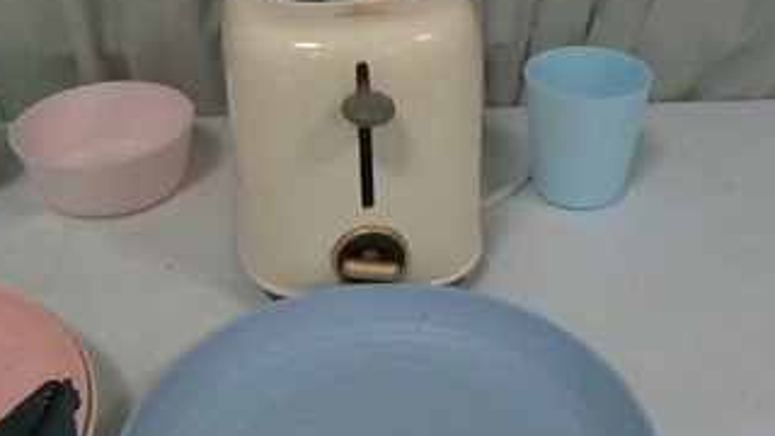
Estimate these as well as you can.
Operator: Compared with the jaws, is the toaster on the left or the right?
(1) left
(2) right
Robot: 1
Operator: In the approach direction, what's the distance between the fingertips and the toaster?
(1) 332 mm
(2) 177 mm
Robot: 1
